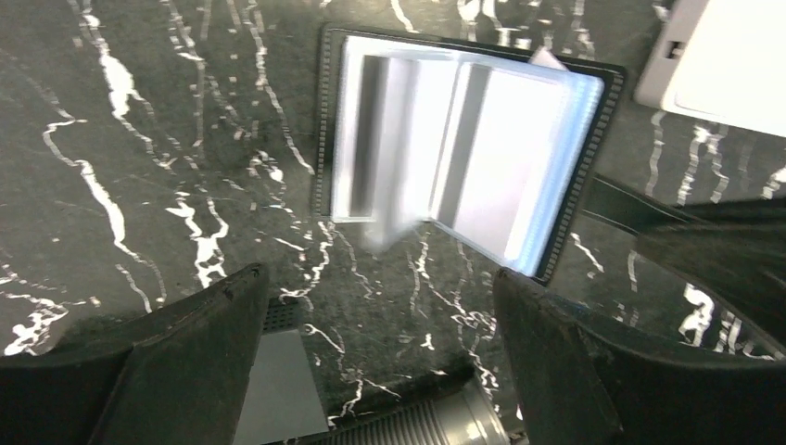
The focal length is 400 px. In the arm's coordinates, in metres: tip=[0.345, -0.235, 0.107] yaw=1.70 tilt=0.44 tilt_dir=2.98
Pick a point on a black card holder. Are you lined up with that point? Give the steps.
Black card holder: at (336, 31)
Where the gripper would land: (360, 190)
Error right in the image ≈ -0.010 m
Error up in the image ≈ 0.081 m
Image right, in the arm's axes = (cos(yaw), sin(yaw)) = (cos(1.70), sin(1.70)) = (-0.129, 0.992)
Image up, in the arm's axes = (-sin(yaw), cos(yaw)) = (-0.992, -0.129)
Move = error right × image right + error up × image up = -0.010 × (-0.129, 0.992) + 0.081 × (-0.992, -0.129) = (-0.079, -0.020) m
New position = tip + move = (0.345, -0.235) + (-0.079, -0.020) = (0.266, -0.255) m
Length of the move = √((-0.079)² + (-0.020)²) = 0.081 m
Lined up (within 0.02 m)? 0.081 ≥ 0.02, so no
